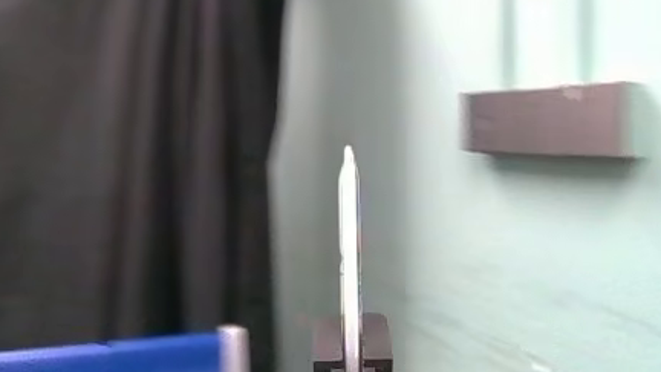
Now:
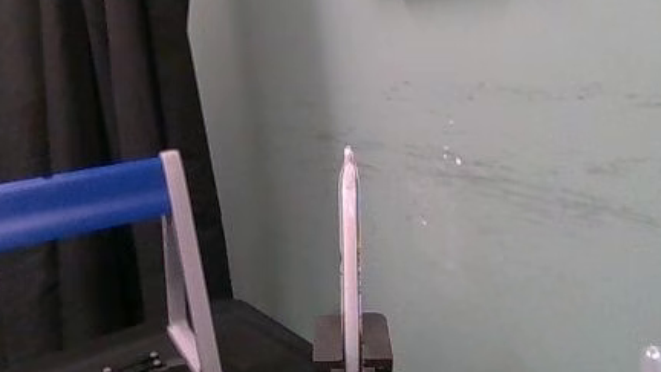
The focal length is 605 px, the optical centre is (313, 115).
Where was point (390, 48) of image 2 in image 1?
[478, 226]
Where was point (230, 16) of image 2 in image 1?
[317, 146]
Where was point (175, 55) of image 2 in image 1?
[256, 198]
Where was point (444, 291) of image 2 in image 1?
out of view
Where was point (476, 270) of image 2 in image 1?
out of view
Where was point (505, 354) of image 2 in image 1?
out of view
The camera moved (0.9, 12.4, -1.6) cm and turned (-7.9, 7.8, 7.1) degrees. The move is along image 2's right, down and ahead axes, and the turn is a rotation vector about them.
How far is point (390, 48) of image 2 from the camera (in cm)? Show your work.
In image 1: (478, 226)
Lens distortion: small
Without the rotation = (478, 226) rotated by (7.9, -7.8, -7.1) degrees = (397, 124)
Shift in y = 124 - 48 = 76 px
Pixels from centre = 124 - 115 = 9 px
Depth = (focal length × move down - pixels from centre × move ahead) / shift = (605 × 12.4 - 9 × (-1.6)) / 76 = (7502 - (-14.4)) / 76 = 7516.4 / 76 = 98.9 cm
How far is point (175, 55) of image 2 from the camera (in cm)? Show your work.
In image 1: (256, 198)
Lens distortion: small
Without the rotation = (256, 198) rotated by (7.9, -7.8, -7.1) degrees = (178, 127)
Shift in y = 127 - 55 = 72 px
Pixels from centre = 127 - 115 = 12 px
Depth = (focal length × move down - pixels from centre × move ahead) / shift = (605 × 12.4 - 12 × (-1.6)) / 72 = (7502 - (-19.2)) / 72 = 7521.2 / 72 = 104.5 cm
